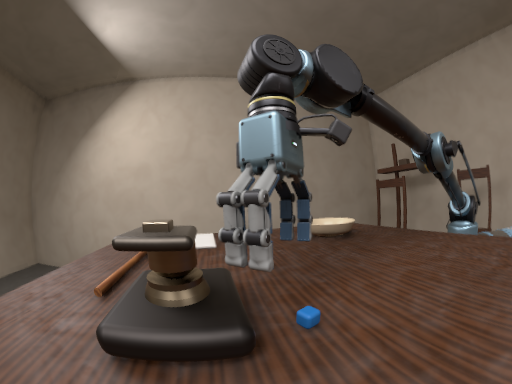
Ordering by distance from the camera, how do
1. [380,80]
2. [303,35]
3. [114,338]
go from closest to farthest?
[114,338] → [303,35] → [380,80]

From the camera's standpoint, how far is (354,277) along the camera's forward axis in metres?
0.343

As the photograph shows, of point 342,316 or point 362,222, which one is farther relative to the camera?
point 362,222

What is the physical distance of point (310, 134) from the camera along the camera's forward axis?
22.5 centimetres

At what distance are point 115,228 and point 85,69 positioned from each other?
86.68 inches

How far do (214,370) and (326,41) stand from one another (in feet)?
8.679

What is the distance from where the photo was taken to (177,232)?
17.3 cm

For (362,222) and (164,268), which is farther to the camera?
(362,222)

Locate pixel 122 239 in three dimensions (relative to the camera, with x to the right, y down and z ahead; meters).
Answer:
(-0.115, 0.041, 0.140)

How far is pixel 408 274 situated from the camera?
293mm

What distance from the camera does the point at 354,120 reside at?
306.8 cm

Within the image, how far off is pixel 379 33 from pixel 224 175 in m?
2.612

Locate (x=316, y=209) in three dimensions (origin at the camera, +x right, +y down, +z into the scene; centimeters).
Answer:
(87.6, 25.3, 276.3)

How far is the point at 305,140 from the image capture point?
277.6cm

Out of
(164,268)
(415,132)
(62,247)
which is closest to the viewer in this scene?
(164,268)

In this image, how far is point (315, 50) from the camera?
8.75 inches

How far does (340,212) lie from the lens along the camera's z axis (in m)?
2.873

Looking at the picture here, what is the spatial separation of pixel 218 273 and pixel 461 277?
467mm

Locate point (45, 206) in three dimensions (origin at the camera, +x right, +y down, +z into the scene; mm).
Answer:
(-3138, 216, 1729)

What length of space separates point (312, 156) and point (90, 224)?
3289mm

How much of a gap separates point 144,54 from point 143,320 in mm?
2670

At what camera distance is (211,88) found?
8.077 feet

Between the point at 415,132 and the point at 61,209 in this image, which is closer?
the point at 415,132
